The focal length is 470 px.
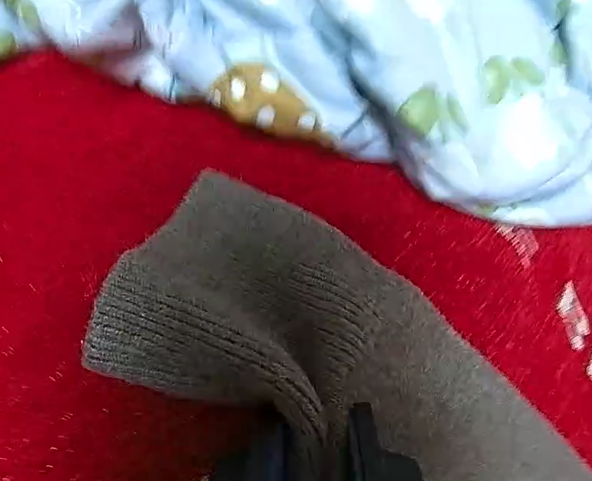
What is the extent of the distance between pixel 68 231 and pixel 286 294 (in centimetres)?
6.7

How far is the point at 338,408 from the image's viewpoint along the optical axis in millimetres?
114

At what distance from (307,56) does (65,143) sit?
8.2 centimetres

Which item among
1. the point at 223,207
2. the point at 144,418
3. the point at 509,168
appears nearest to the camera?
the point at 144,418

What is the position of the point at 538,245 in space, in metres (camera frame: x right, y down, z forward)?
(0.111, 0.000, 0.195)

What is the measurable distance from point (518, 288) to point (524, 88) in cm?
8.0

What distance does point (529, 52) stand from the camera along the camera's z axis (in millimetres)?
150

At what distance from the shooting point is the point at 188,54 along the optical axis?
13.4 cm

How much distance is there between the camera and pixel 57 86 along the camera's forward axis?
152mm

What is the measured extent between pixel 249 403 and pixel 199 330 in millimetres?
22

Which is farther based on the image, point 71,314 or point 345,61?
point 345,61

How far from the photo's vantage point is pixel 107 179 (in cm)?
14.0

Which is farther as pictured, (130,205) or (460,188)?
(460,188)

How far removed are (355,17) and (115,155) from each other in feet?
0.29

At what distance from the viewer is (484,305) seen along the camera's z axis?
0.541 ft

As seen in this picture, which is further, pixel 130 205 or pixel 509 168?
pixel 509 168

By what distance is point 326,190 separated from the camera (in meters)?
0.16

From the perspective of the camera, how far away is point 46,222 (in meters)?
0.13

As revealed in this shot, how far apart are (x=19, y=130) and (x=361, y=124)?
0.12 metres

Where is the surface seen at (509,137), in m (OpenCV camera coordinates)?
(0.076, -0.039, 0.155)

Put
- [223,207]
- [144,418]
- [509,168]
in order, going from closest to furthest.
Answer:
[144,418] < [223,207] < [509,168]

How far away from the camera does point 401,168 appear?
0.578ft

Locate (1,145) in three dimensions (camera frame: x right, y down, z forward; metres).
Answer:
(-0.098, -0.034, 0.134)
